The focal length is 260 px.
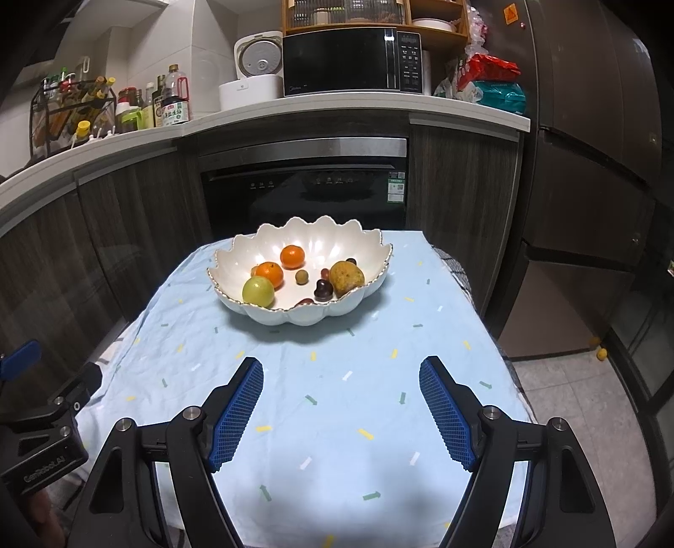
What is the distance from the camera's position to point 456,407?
7.6cm

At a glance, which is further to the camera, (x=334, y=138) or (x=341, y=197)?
(x=341, y=197)

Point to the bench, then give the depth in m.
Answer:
(337, 421), 0.227 m

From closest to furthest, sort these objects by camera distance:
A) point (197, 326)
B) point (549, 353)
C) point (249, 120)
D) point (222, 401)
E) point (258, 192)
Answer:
point (222, 401)
point (197, 326)
point (249, 120)
point (258, 192)
point (549, 353)

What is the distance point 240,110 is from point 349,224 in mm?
419

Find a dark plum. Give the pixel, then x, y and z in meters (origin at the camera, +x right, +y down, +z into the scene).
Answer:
(324, 290), at (-0.024, 0.000, 0.372)

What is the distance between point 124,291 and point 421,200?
0.766m

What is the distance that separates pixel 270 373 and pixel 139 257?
18.89 inches

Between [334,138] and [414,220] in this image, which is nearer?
[334,138]

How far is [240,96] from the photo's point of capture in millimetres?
671

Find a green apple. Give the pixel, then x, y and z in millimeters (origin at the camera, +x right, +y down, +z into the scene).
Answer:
(258, 291), at (-115, 2, 346)

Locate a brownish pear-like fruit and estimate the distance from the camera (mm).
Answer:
(346, 276), 370 mm

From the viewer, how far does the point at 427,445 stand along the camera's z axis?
0.197 m

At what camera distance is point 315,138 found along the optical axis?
1.842ft

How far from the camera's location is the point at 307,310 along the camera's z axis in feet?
0.923

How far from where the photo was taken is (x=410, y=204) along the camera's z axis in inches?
25.28

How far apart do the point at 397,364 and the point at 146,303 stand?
0.594 m

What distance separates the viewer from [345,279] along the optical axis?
36.8 centimetres

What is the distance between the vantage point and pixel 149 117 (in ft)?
1.822

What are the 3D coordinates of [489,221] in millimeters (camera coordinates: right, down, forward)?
(424, -198, 635)

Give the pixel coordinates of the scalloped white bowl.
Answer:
[370,269]

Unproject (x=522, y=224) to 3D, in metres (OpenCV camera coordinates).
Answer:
(0.511, -0.186, 0.583)
